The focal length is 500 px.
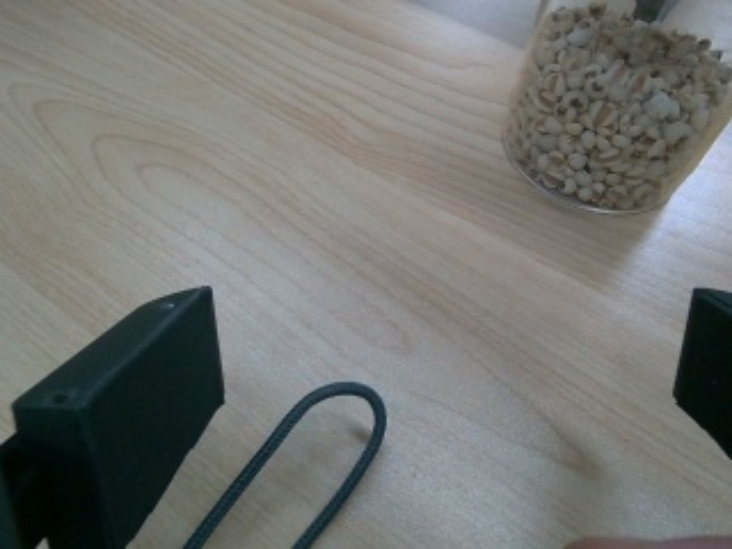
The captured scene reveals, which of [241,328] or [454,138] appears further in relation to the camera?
[454,138]

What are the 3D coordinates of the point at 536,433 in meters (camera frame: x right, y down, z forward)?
(0.038, 0.035, 0.107)

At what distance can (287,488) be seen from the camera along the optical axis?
0.102 m

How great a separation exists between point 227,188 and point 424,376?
0.262 feet

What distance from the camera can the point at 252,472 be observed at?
9.9cm

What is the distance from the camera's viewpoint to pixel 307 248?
0.448 ft

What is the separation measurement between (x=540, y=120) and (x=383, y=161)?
0.049 meters

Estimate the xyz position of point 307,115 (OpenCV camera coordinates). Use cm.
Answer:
(-1.9, -5.4, 17.0)

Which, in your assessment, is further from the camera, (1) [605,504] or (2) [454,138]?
(2) [454,138]

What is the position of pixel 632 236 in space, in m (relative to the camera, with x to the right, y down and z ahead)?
(0.079, -0.011, 0.141)

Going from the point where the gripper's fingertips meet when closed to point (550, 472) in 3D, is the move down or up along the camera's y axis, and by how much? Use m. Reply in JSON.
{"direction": "down", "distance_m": 0.035}

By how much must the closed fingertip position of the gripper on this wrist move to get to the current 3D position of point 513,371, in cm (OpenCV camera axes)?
(1.7, 1.7, 0.5)

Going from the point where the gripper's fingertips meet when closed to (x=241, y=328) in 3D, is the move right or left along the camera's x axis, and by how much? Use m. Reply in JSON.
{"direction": "left", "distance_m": 0.048}

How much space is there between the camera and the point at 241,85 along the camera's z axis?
17.8 cm

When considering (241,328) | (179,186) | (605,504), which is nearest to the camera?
(605,504)

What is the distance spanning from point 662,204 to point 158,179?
0.498ft

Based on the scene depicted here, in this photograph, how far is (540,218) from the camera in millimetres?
145

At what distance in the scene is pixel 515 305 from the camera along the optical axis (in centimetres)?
12.7

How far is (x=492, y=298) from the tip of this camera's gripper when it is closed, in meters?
0.023

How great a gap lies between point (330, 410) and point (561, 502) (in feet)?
0.172

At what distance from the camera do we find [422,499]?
10.0 centimetres

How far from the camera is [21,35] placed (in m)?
0.193

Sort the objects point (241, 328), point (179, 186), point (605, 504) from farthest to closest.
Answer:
point (179, 186)
point (241, 328)
point (605, 504)

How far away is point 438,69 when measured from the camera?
189 millimetres

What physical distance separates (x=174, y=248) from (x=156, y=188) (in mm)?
24

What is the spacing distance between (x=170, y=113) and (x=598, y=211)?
0.460 ft

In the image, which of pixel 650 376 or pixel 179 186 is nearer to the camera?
pixel 650 376
